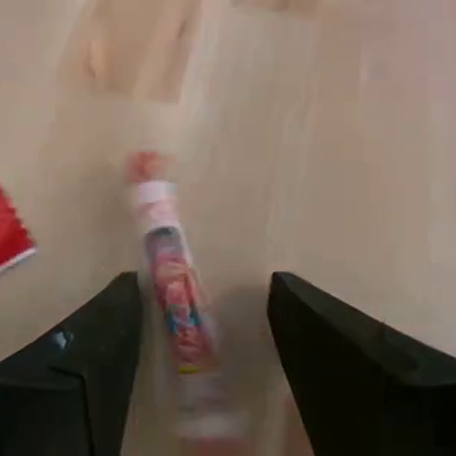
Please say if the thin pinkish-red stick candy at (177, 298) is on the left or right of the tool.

left

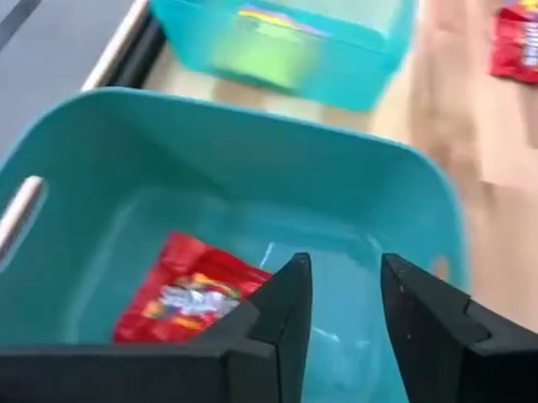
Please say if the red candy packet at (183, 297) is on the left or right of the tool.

left

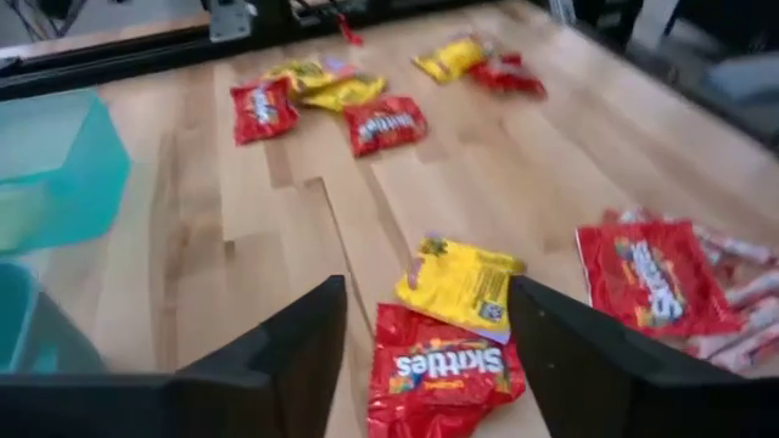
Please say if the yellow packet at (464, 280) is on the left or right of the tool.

right

